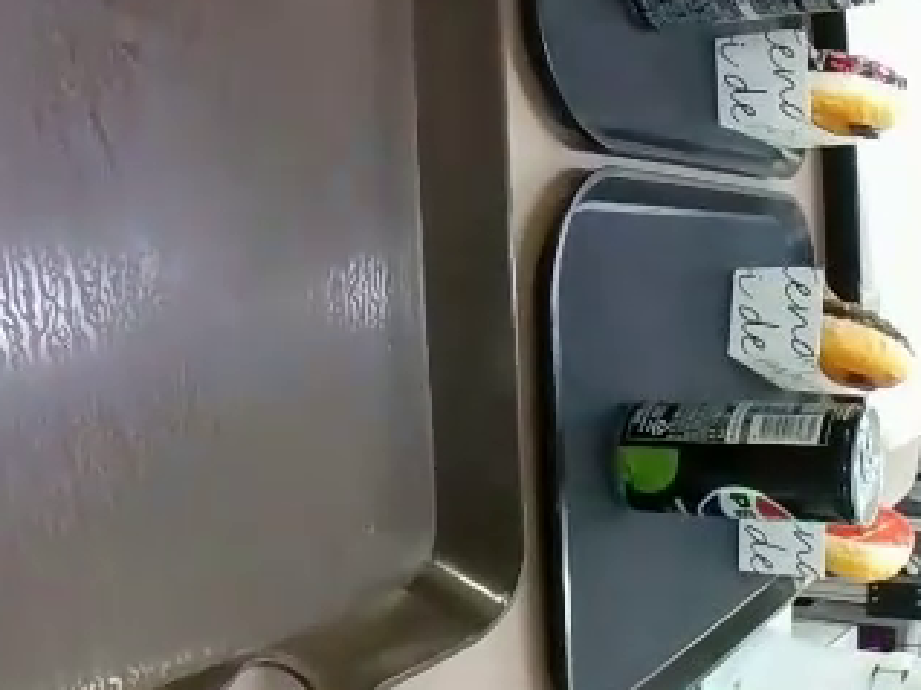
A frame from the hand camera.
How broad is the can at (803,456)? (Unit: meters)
0.052
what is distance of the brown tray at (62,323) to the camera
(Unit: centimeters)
23.9
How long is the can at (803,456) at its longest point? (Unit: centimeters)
11.9
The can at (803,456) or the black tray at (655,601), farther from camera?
black tray
